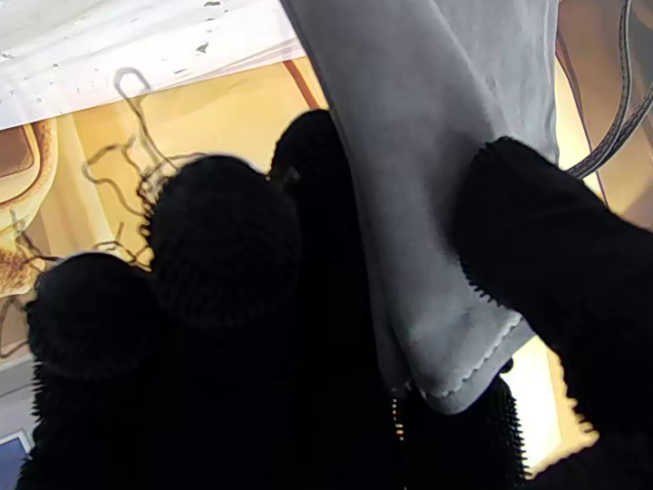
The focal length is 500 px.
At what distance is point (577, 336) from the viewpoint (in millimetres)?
65

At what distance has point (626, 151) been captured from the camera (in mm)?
740

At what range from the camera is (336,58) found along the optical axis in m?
0.093

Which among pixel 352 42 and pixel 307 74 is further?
pixel 307 74

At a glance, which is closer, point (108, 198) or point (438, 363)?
point (438, 363)

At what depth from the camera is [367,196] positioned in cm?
9.5

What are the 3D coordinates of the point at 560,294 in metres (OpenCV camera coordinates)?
(0.032, 0.007, 0.068)

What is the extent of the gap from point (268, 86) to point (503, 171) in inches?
19.53

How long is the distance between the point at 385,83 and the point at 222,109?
1.511ft

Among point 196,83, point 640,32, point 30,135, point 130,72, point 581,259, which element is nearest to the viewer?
point 581,259

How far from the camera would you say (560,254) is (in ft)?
0.231

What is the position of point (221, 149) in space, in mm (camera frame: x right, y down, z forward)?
(-110, -101, 520)

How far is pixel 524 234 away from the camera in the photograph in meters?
0.077

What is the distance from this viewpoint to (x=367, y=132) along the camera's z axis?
0.094 meters

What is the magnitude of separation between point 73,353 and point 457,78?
3.39 inches

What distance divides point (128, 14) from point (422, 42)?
0.254m

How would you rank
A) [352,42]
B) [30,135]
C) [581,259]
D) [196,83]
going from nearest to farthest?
[581,259], [352,42], [30,135], [196,83]

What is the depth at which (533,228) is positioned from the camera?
3.00 inches

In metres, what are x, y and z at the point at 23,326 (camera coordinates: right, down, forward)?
(-0.267, 0.071, 0.436)

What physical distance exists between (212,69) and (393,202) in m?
0.434

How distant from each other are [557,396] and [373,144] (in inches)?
26.07

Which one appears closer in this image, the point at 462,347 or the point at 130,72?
the point at 462,347

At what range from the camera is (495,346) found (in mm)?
106
